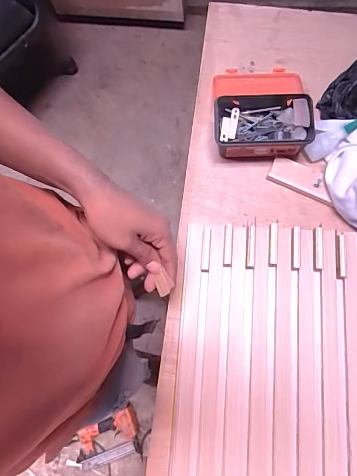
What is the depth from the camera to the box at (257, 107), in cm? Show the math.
Edge pixels: (213, 112), (313, 112)
Real size across the view: about 15.6 cm
Apparent size = 313 - 213 = 100 px
Focal length: about 360 px
Distance = focal length * real size / apparent size = 360 * 15.6 / 100 = 56.2 cm
